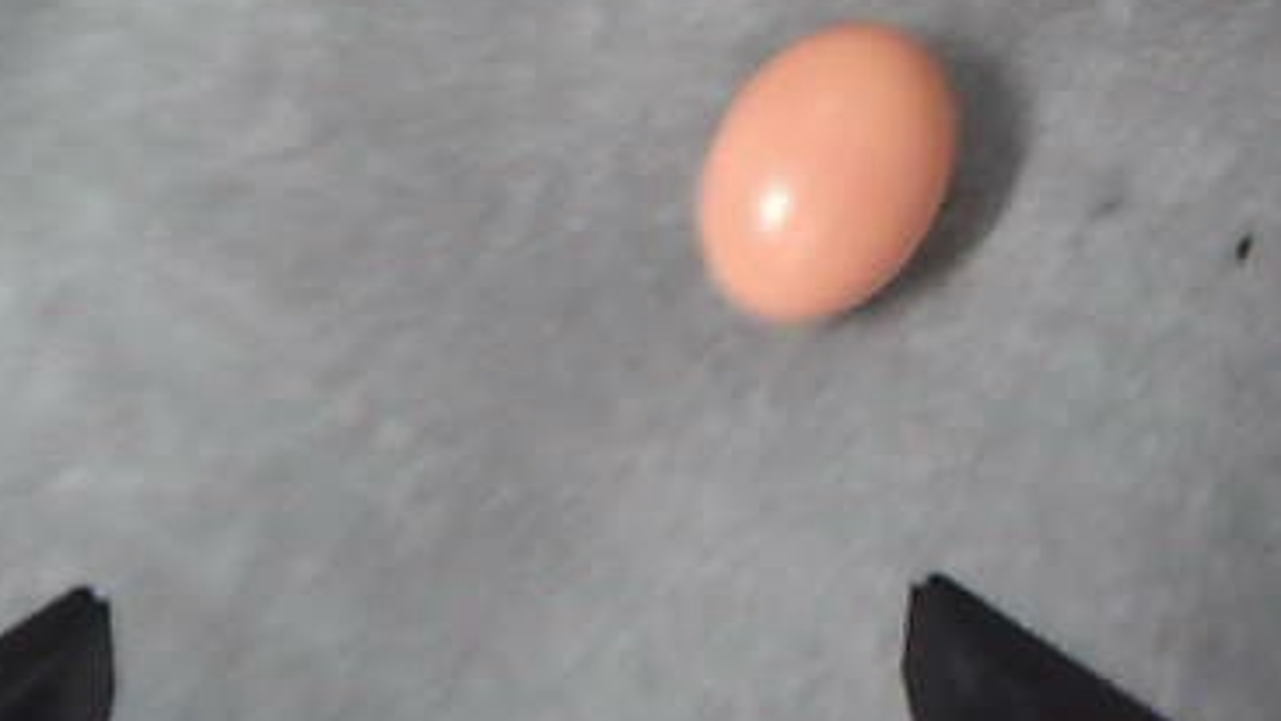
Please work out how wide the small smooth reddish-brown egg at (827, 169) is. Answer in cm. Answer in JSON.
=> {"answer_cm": 4.4}
